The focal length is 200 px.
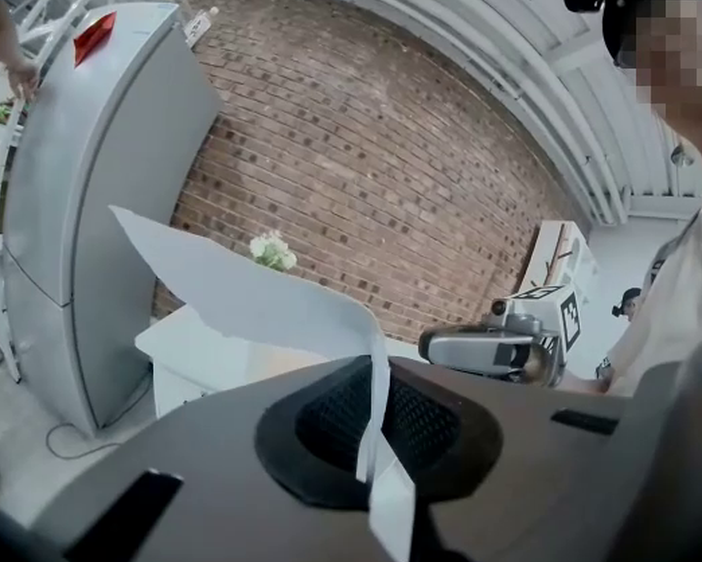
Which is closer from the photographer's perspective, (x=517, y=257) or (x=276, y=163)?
(x=276, y=163)

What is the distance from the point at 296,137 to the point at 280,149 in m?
0.099

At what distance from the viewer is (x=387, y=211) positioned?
39.20 inches

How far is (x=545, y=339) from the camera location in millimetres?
150

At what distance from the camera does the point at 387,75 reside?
0.793 m

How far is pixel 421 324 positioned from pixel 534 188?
4.591ft

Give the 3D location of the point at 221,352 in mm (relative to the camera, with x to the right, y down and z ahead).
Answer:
(-366, 208, 523)

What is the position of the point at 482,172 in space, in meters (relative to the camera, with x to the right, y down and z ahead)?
(0.831, -0.679, 1.023)

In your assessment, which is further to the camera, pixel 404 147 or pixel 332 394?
pixel 404 147

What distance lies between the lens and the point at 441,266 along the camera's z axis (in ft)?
3.699

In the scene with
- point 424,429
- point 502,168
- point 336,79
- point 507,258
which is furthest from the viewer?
point 507,258

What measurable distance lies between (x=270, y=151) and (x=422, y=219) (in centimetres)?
86.2

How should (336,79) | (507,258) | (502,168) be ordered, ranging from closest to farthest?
(336,79), (502,168), (507,258)

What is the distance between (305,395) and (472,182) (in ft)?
4.543

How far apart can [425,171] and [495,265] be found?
817 mm

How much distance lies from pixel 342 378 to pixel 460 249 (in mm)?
1258

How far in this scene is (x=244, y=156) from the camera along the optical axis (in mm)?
816

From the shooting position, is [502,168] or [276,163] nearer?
[276,163]

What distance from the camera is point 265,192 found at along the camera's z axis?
88.0cm

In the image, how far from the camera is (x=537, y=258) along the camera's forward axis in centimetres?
114.0

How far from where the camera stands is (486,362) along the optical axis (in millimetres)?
148

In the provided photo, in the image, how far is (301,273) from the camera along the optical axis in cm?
100.4

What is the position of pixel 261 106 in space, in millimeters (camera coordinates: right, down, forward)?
(-467, -842, 759)
